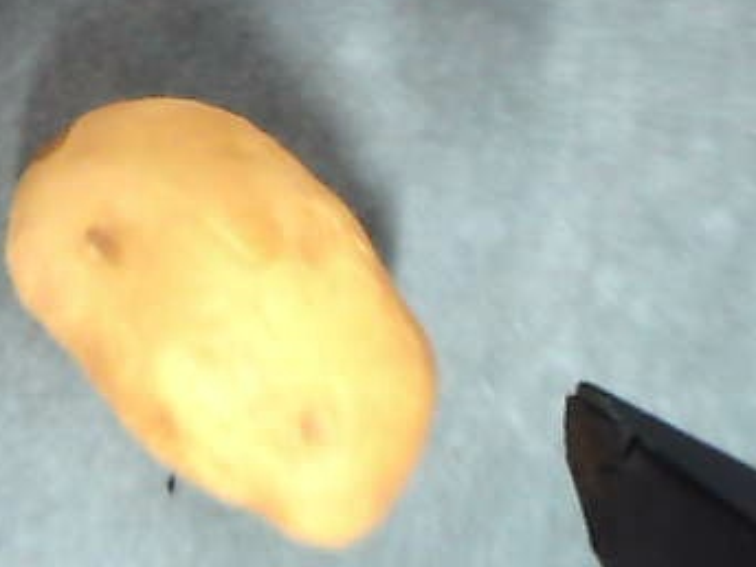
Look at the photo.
Would a 62 millimetres advance of the TCP along its approach vector fall short of the potato? -> nope
How far apart sideways are the gripper tips and the potato, and in what direction? -> 4 millimetres left
